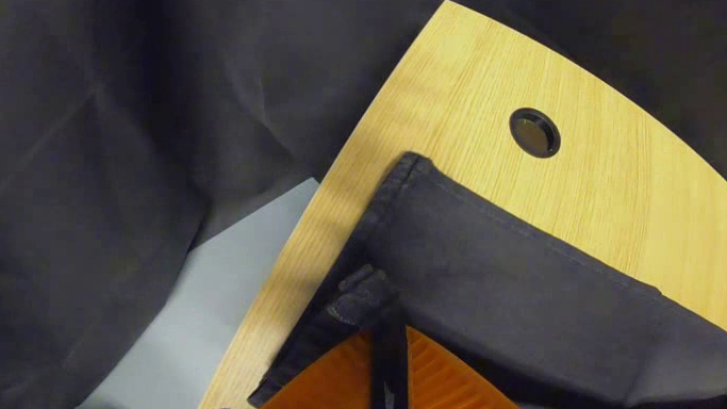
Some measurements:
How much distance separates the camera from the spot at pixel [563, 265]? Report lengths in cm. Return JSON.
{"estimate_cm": 24.2}
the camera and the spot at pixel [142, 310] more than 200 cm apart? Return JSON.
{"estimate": false}
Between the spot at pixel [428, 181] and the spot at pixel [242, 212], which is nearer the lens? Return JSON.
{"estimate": "spot at pixel [428, 181]"}
